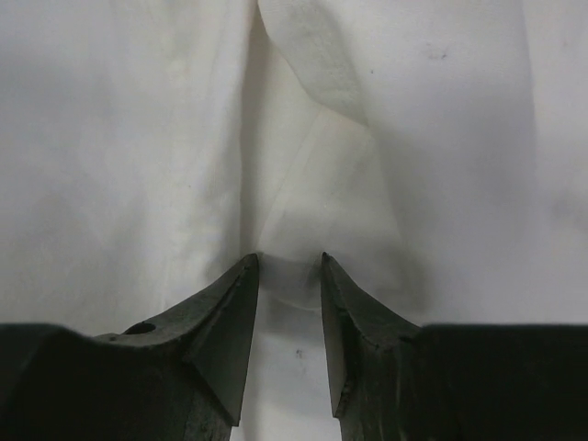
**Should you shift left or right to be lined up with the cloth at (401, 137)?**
right

